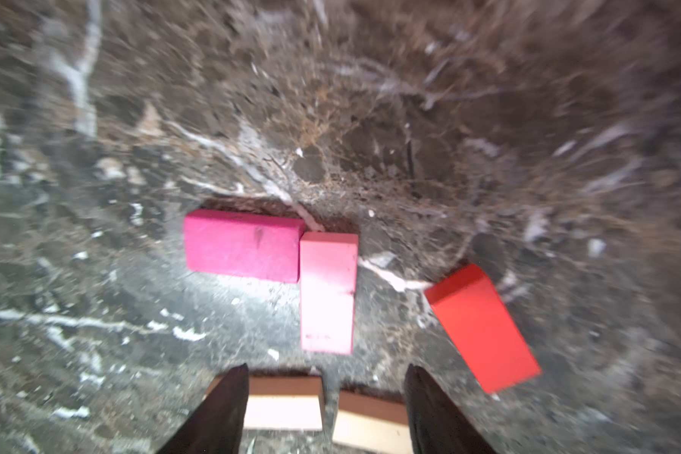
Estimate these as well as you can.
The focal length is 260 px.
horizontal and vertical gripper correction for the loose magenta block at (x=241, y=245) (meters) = left: 0.04, then up: 0.03
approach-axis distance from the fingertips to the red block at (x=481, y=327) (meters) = 0.03
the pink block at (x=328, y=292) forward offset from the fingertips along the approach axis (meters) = 0.04
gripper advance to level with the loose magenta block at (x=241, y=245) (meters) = 0.05
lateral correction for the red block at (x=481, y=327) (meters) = right: 0.08
